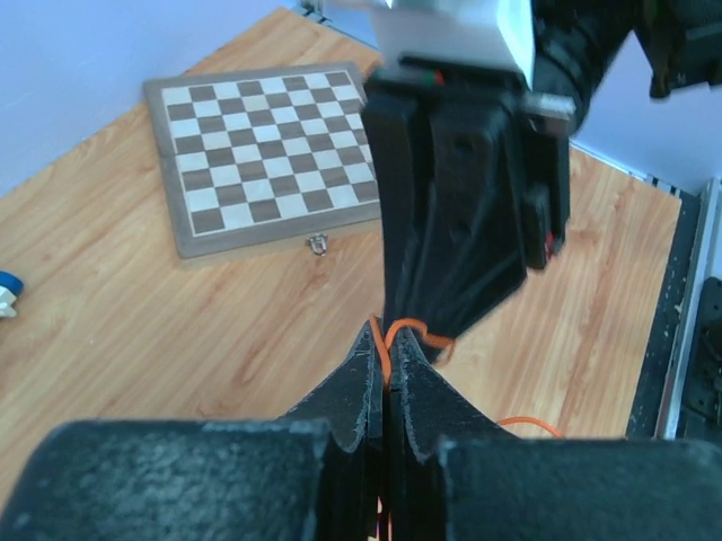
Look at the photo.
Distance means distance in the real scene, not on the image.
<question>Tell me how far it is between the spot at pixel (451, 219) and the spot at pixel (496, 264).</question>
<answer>Approx. 0.040 meters</answer>
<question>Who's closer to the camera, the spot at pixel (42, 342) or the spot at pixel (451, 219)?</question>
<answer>The spot at pixel (451, 219)</answer>
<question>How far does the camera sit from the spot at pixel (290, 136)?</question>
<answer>Approx. 0.620 meters</answer>
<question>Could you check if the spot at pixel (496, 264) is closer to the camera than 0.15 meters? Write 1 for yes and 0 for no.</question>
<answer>0</answer>
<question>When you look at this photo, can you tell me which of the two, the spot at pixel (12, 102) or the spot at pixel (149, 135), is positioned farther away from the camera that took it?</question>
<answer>The spot at pixel (149, 135)</answer>
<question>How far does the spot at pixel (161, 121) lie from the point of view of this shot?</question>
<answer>Approx. 0.610 meters</answer>
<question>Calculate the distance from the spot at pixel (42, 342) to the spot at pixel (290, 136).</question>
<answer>Approx. 0.349 meters</answer>
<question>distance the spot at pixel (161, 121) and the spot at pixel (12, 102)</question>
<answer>Approx. 0.147 meters</answer>
